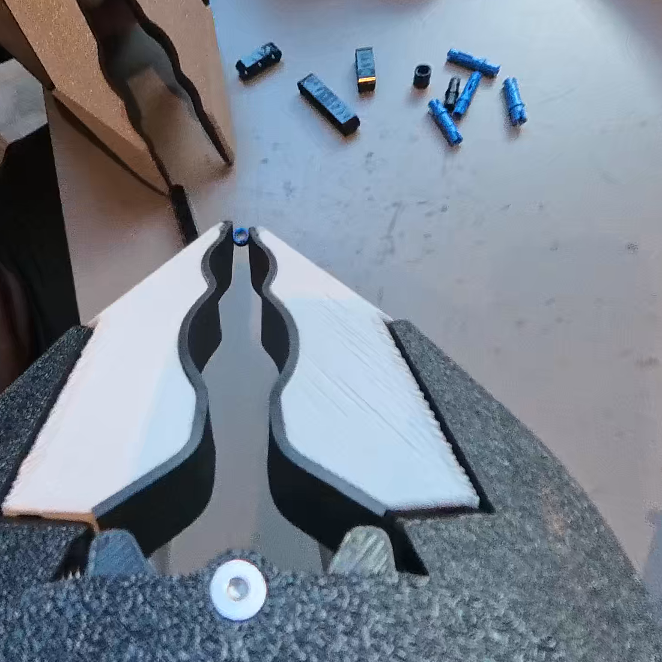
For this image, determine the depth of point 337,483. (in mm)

about 71 millimetres

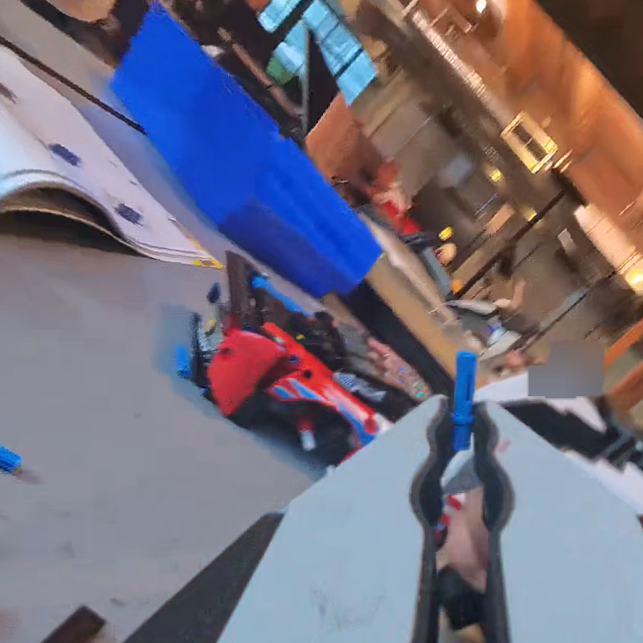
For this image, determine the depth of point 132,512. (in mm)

about 212 millimetres

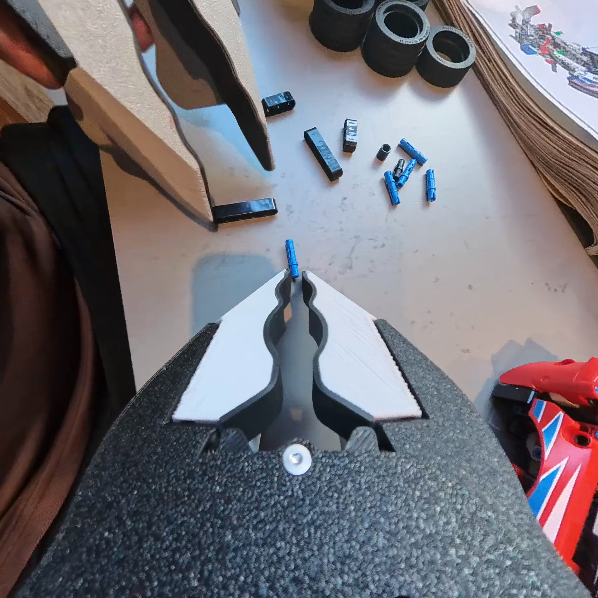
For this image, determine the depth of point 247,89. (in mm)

about 124 millimetres

